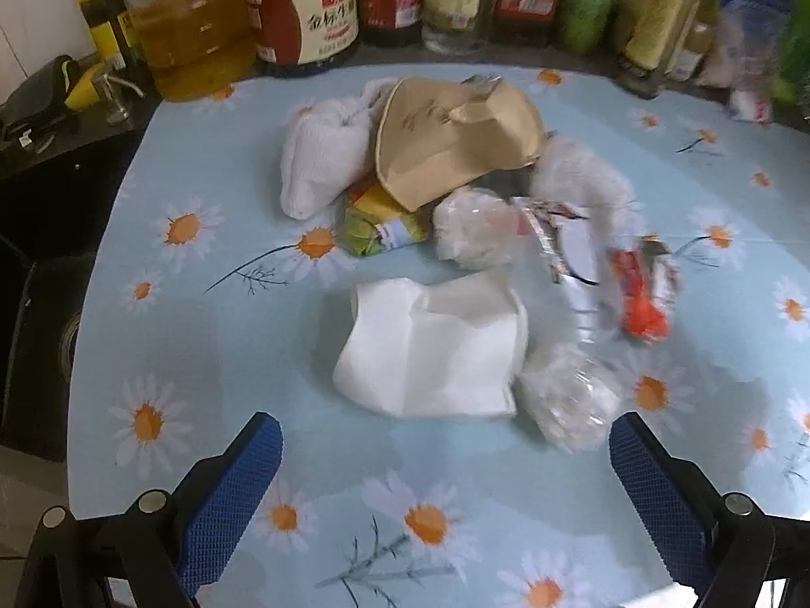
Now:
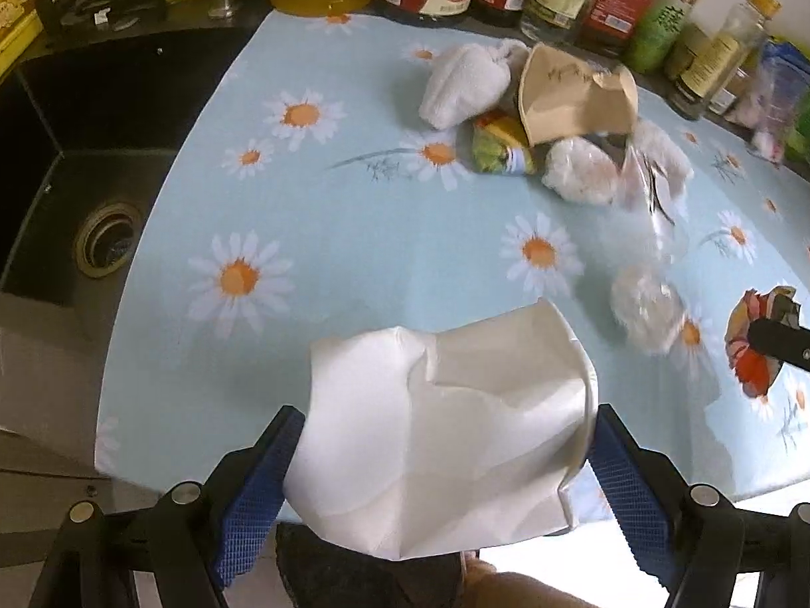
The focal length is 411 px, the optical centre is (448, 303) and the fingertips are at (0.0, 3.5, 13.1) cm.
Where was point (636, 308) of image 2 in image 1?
[546, 408]
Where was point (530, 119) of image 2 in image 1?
[394, 185]
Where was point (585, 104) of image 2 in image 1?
[459, 145]
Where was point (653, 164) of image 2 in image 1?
[557, 209]
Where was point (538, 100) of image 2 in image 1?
[396, 159]
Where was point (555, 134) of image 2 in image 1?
[437, 190]
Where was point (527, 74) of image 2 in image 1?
[383, 128]
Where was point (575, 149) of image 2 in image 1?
[460, 208]
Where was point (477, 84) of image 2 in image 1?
[319, 160]
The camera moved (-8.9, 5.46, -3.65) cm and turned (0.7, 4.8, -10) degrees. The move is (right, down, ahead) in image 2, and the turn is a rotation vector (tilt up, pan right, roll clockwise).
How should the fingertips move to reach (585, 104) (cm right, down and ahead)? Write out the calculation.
Match in image 1: (459, 145)
Lens distortion: too large to triangulate
Depth ~ 24.2 cm
Right of the camera ~ 9.2 cm
Down from the camera ~ -13.4 cm
From the fingertips = (right, down, depth) - fingertips = (9.2, -13.4, 24.2) - (0.0, 3.5, 13.1) = (9.2, -16.9, 11.1) cm
Would closing now pinch that exact spot? no
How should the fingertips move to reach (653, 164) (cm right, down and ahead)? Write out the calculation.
Match in image 1: (557, 209)
Lens distortion: too large to triangulate
Depth ~ 22.9 cm
Right of the camera ~ 13.1 cm
Down from the camera ~ -8.9 cm
From the fingertips = (right, down, depth) - fingertips = (13.1, -8.9, 22.9) - (0.0, 3.5, 13.1) = (13.1, -12.4, 9.8) cm
Would closing now pinch that exact spot? no
